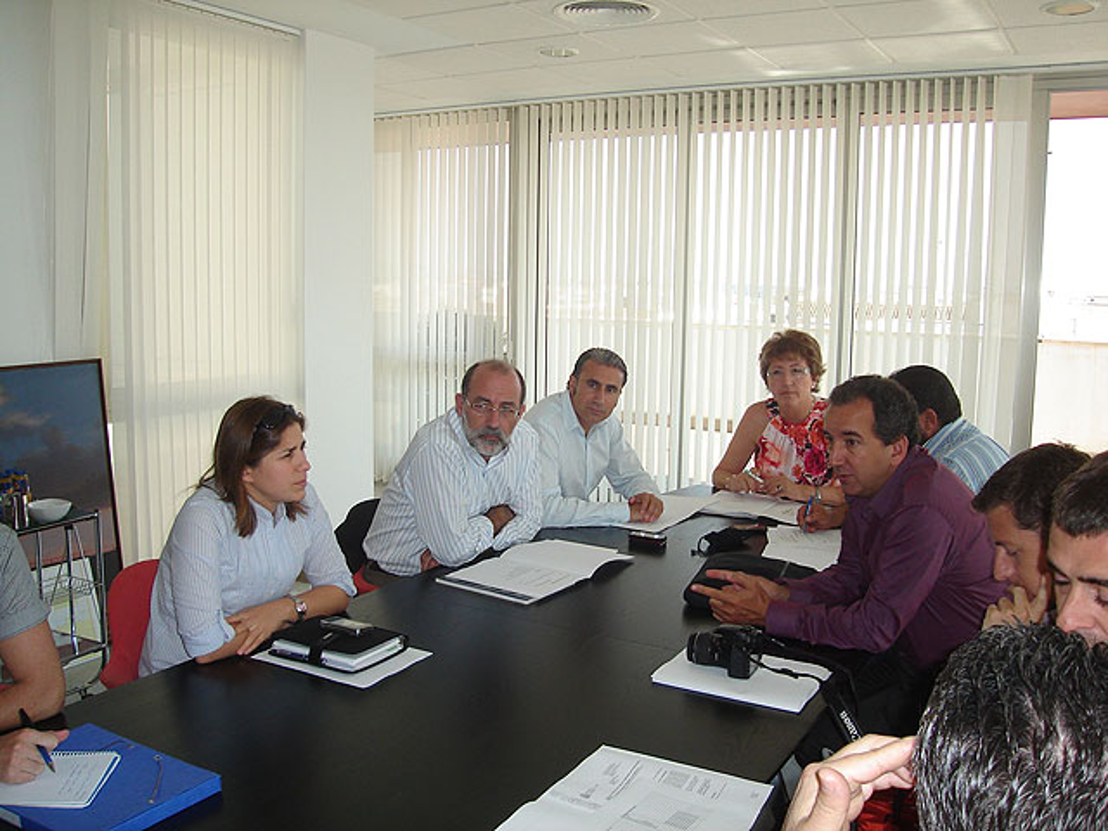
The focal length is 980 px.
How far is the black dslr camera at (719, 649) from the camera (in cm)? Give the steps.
Opposite edges: (685, 647), (762, 647)
Actual size: about 17.6 cm
Size in pixels = 762 - 685 = 77 px
Depth = focal length * actual size / size in pixels = 980 * 17.6 / 77 = 224.0 cm
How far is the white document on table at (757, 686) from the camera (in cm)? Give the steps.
Opposite edges: (663, 664), (819, 691)
Actual size: about 35.1 cm
Size in pixels = sqrt((819 - 663)^2 + (691 - 664)^2) = 158 px
Depth = focal length * actual size / size in pixels = 980 * 35.1 / 158 = 217.7 cm
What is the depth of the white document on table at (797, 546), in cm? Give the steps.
Opposite edges: (765, 545), (840, 552)
Actual size: about 26.5 cm
Size in pixels = sqrt((840 - 765)^2 + (552 - 545)^2) = 75 px
Depth = focal length * actual size / size in pixels = 980 * 26.5 / 75 = 346.3 cm
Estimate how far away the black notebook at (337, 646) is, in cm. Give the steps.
Opposite edges: (267, 651), (407, 639)
Actual size: about 32.0 cm
Size in pixels = sqrt((407 - 267)^2 + (651 - 639)^2) = 141 px
Depth = focal length * actual size / size in pixels = 980 * 32.0 / 141 = 222.4 cm
